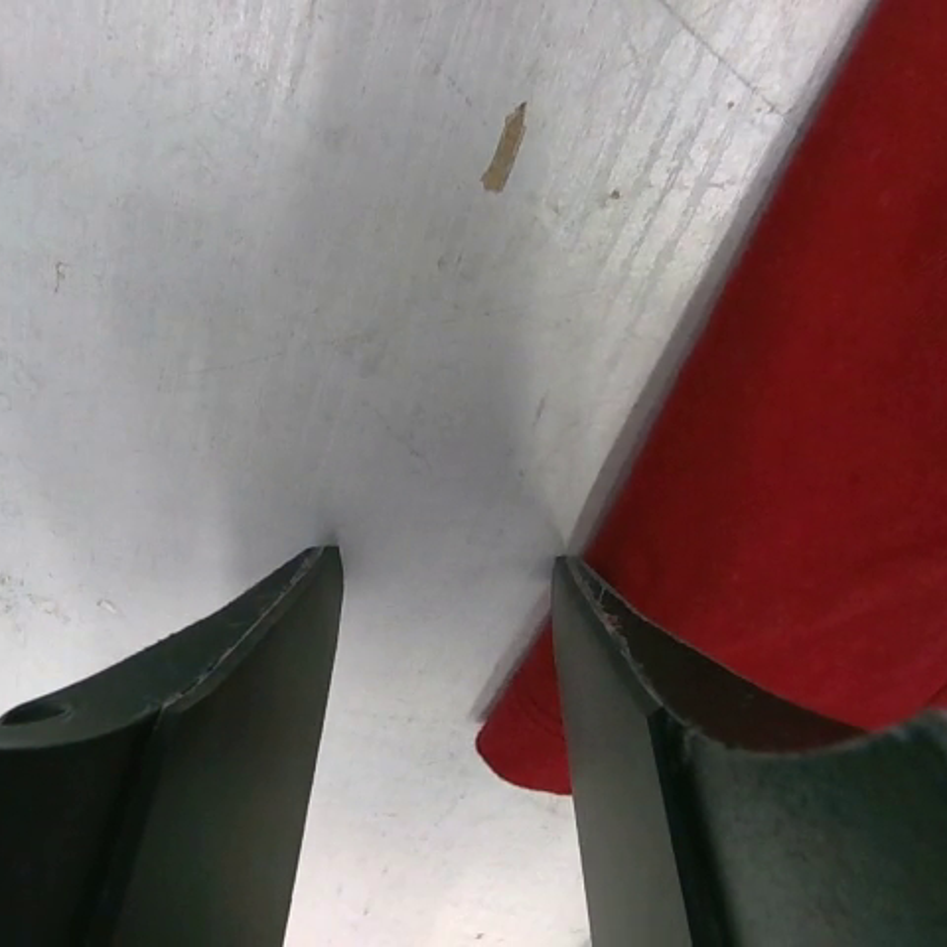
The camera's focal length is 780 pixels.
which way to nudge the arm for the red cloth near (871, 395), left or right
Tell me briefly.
Looks like right.
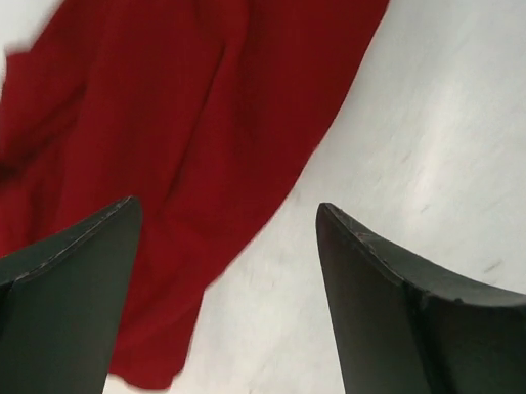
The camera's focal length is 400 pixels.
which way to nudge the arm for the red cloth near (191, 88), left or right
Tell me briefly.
Looks like left.
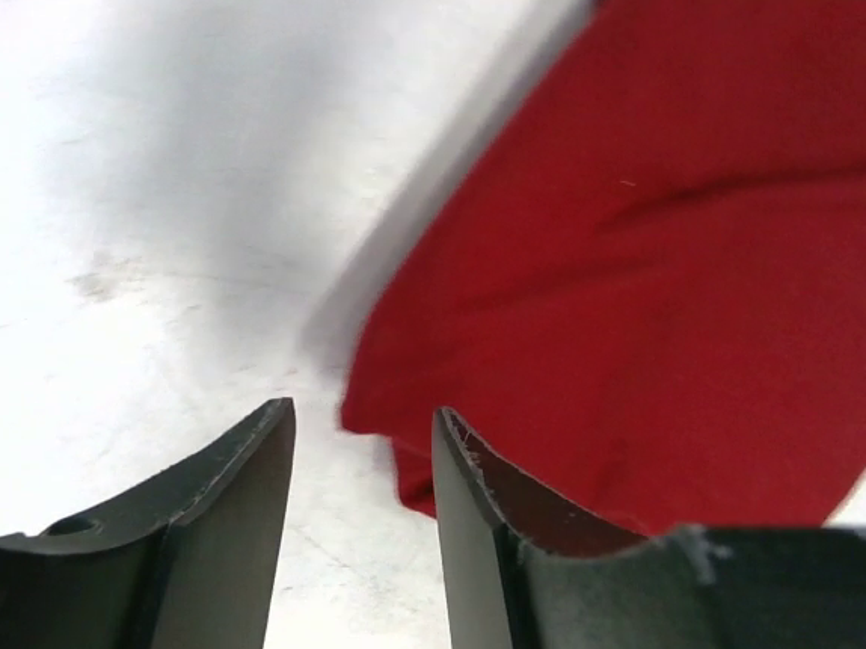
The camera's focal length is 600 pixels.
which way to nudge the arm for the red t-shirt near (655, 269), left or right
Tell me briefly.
Looks like right.
